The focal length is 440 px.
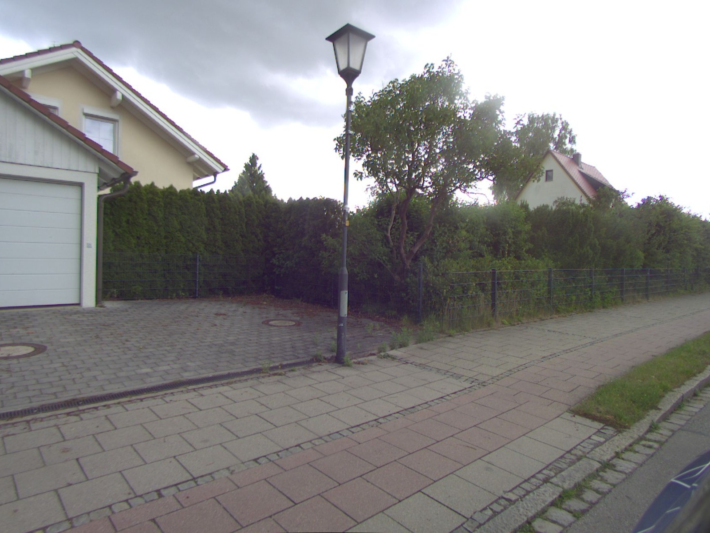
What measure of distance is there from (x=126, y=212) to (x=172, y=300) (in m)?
2.31

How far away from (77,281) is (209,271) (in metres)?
3.50

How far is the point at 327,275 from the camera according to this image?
10.7 metres

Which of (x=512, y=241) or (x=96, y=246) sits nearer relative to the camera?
(x=96, y=246)

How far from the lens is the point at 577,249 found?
41.8ft

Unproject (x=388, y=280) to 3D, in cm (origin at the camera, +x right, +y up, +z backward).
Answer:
(76, -32, -1038)

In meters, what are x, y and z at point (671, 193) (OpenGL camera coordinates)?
(13.77, 3.05, -19.97)

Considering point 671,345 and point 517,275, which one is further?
point 517,275

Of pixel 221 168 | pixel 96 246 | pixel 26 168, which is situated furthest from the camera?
pixel 221 168

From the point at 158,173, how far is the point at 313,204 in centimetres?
729

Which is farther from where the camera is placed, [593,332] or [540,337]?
[593,332]

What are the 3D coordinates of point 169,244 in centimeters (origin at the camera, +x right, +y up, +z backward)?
(-456, 52, -1058)

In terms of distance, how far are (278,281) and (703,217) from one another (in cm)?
2144

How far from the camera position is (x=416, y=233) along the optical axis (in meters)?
9.07

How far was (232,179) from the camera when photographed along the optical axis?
36.2 m

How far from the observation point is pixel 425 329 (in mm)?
7109

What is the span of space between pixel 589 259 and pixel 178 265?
11.2m

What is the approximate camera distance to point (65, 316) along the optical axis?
23.6ft

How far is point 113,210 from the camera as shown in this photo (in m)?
9.77

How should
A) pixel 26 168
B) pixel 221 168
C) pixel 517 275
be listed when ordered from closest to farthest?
pixel 26 168
pixel 517 275
pixel 221 168

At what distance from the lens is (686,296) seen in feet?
55.5

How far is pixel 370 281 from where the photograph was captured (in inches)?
403

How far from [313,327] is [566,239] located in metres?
9.41
